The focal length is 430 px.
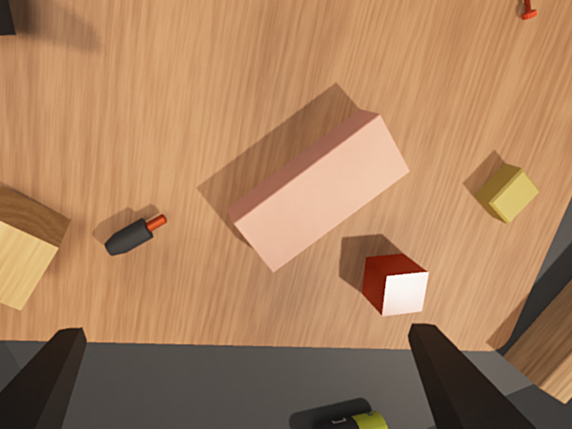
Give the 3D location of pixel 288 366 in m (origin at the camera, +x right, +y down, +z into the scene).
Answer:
(0.001, 0.104, 0.292)

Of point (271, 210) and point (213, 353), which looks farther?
point (213, 353)

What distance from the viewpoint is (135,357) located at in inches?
10.01

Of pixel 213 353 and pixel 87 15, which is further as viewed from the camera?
pixel 213 353

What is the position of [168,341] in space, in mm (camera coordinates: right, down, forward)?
(-72, 78, 257)

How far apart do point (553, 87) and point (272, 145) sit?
18.0 cm

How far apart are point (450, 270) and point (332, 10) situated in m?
0.187

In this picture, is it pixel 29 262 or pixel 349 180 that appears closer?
pixel 29 262

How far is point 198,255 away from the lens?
243mm

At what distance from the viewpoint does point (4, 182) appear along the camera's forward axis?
0.199 m

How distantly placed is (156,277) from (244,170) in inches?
3.13

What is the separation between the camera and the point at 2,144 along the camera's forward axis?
0.633 feet

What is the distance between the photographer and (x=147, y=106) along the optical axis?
208 millimetres

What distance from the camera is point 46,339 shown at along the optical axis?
0.232 metres

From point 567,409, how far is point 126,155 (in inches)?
73.31

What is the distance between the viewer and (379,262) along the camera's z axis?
27.2 centimetres

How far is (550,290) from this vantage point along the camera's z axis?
34.0 cm
